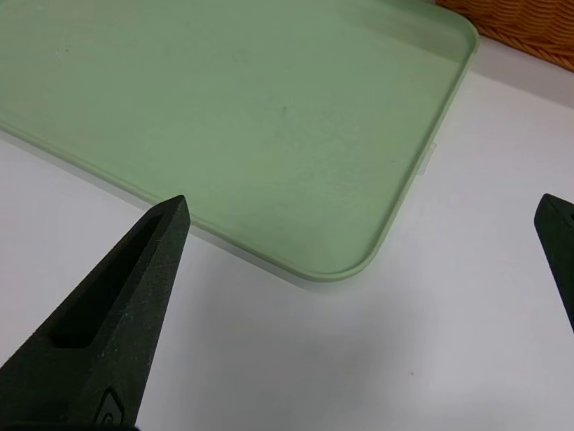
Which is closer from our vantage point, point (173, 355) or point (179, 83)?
point (173, 355)

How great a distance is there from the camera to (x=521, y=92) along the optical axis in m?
0.35

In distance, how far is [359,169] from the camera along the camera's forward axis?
0.31 metres

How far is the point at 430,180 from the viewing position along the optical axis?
307mm

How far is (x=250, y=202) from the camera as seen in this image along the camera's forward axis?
0.30 metres

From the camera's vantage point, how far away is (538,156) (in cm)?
31.5

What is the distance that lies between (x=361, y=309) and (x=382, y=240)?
0.151 feet

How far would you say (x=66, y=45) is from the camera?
37.8cm

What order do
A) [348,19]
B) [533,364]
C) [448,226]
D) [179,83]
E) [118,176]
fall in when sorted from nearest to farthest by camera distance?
1. [533,364]
2. [448,226]
3. [118,176]
4. [179,83]
5. [348,19]

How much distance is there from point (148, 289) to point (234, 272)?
18.7cm

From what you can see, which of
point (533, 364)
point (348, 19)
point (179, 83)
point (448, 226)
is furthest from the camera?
point (348, 19)

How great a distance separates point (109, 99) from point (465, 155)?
264mm

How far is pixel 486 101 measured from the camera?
0.34 metres

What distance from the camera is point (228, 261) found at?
28.3 cm

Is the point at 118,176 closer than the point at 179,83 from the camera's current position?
Yes

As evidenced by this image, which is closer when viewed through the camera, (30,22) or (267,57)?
(267,57)

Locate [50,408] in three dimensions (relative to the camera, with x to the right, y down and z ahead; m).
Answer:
(-0.032, 0.026, 0.063)

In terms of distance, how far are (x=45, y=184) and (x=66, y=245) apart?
51 millimetres

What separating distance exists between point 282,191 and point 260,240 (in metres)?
0.04

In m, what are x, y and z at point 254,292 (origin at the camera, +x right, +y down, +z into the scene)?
(-0.019, 0.046, 0.272)

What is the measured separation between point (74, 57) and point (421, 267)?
308mm

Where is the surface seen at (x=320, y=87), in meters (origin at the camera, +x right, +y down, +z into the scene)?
(0.026, -0.097, 0.350)

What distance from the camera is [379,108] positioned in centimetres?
33.8
